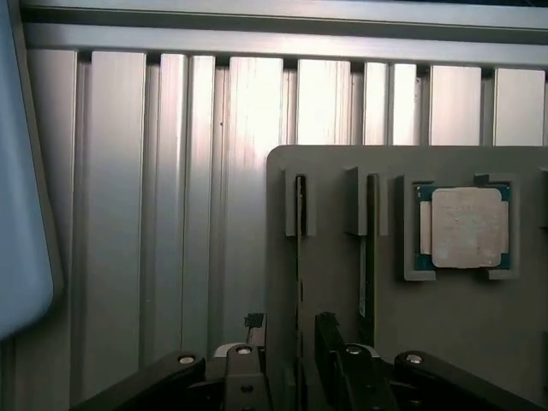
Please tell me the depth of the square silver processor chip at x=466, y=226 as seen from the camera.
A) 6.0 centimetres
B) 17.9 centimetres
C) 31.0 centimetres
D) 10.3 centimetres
B)
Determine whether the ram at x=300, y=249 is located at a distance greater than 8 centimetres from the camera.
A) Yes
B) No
A)
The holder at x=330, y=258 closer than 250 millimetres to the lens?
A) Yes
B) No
A)
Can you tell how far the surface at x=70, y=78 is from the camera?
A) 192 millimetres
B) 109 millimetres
A)
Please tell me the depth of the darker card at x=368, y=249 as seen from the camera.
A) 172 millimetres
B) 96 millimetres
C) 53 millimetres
A)
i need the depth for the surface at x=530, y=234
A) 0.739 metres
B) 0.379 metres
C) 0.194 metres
C)
